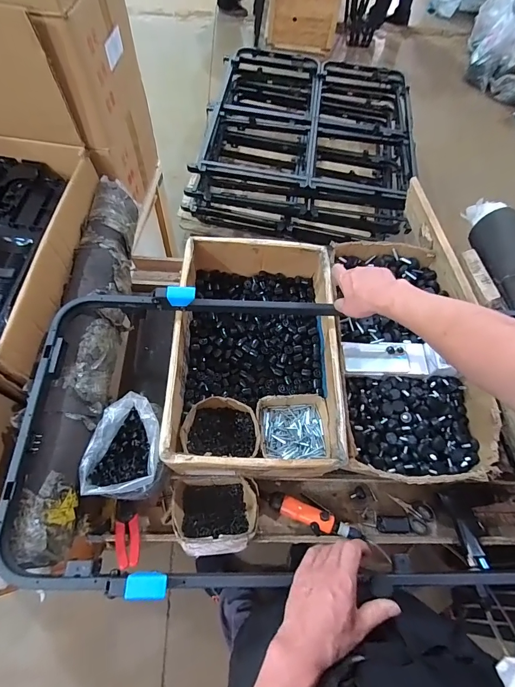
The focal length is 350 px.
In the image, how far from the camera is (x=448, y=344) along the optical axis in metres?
0.44

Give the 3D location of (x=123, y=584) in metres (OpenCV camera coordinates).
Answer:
(-0.185, 0.333, 0.478)

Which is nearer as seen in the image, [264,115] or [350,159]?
[264,115]

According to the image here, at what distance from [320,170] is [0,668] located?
255.6cm

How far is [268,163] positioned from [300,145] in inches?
8.77

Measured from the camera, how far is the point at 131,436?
0.70m

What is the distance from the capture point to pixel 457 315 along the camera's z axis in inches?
16.86

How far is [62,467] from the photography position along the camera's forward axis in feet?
2.01

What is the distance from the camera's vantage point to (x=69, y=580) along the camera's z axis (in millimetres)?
499

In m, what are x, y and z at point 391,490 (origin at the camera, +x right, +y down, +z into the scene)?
(0.324, 0.356, 0.838)

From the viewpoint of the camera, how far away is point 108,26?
77.6cm

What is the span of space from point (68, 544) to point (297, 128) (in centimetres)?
202.8

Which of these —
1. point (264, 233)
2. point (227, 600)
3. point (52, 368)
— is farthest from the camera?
point (264, 233)

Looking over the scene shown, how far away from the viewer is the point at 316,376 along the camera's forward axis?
2.686ft

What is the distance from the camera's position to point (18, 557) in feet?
1.74

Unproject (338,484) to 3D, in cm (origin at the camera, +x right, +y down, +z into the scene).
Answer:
(19.1, 33.2, 81.6)

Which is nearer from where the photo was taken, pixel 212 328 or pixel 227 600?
pixel 212 328

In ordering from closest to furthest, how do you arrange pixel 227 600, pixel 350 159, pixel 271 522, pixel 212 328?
1. pixel 271 522
2. pixel 212 328
3. pixel 227 600
4. pixel 350 159

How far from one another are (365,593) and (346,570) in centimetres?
4.9

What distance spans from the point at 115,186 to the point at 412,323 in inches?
31.33

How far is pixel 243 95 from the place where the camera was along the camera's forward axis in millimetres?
2204

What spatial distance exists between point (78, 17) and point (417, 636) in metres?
1.15
